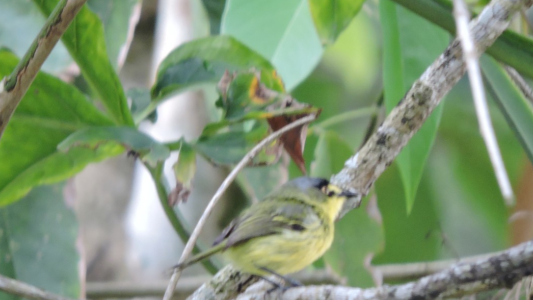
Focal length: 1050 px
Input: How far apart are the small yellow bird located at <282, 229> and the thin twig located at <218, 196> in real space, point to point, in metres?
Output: 0.082
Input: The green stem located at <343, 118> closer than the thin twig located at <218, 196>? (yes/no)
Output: No
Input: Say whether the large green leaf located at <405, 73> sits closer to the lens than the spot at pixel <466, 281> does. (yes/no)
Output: No
